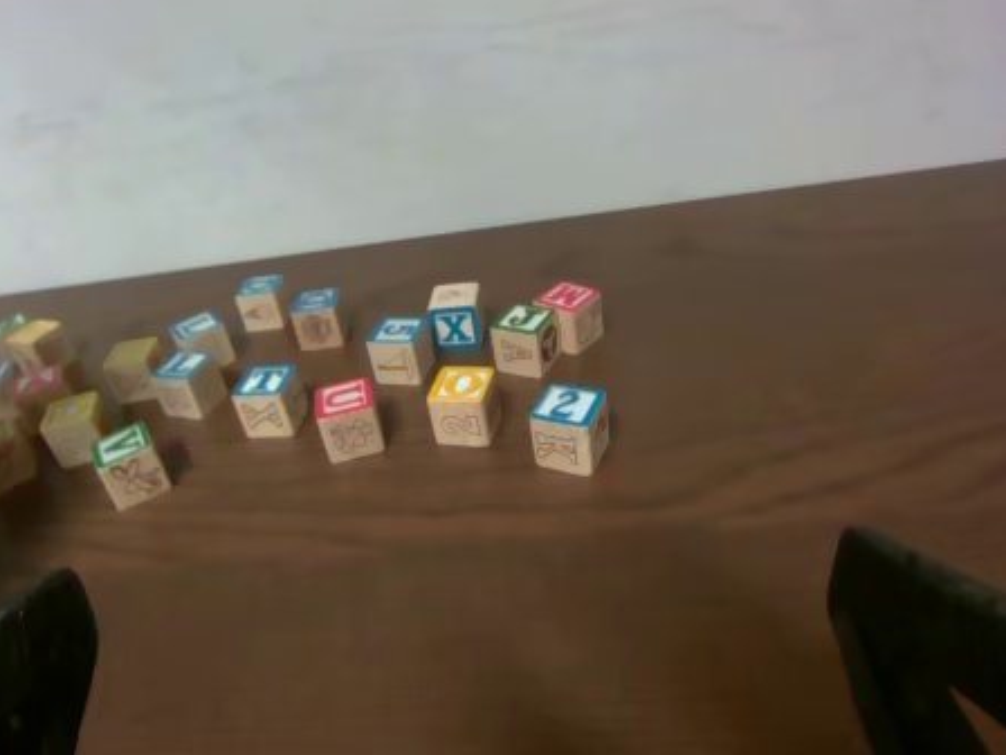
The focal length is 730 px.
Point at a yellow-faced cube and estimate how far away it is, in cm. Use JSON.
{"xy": [133, 360], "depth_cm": 46.6}
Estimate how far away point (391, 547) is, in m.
0.332
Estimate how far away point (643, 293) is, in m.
0.482
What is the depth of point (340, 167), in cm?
60.2
